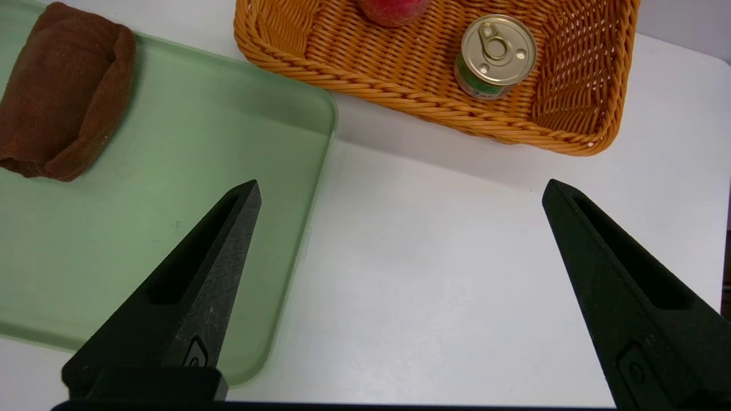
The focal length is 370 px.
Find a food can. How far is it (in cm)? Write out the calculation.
Position in the image: (495, 57)
Edge pixels: (462, 41), (528, 74)
Apparent size = √((528 - 462)² + (74 - 41)²) = 74 px
Actual size ≈ 6.3 cm
Distance = focal length × actual size / apparent size = 370 × 6.3 / 74 = 31.5 cm
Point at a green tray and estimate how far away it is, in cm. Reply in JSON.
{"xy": [227, 124], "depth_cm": 33.2}
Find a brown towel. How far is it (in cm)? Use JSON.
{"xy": [69, 83], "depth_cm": 26.7}
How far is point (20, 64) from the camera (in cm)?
26.6
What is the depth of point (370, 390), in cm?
31.1
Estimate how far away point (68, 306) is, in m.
0.295
